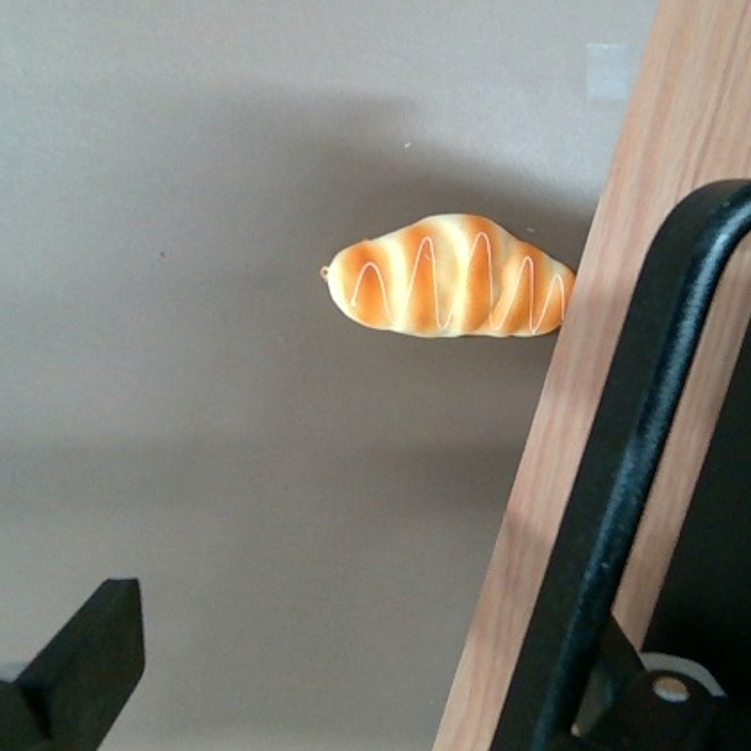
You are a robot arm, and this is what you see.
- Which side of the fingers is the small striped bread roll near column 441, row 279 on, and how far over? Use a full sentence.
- Relative to the jaws, the side-to-side position of the small striped bread roll near column 441, row 279 is 3.6 cm to the right.
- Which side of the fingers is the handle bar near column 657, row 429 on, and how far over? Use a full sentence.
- Relative to the jaws, the side-to-side position of the handle bar near column 657, row 429 is 5.0 cm to the right.
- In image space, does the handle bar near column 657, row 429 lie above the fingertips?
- Yes.
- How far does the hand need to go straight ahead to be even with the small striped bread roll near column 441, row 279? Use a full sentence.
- Along where the gripper points, the separation between its tips and the small striped bread roll near column 441, row 279 is 17.4 cm.
